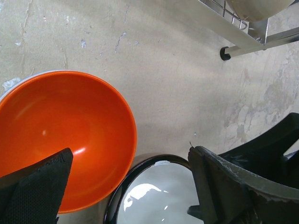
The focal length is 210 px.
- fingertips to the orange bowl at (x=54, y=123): 3 inches
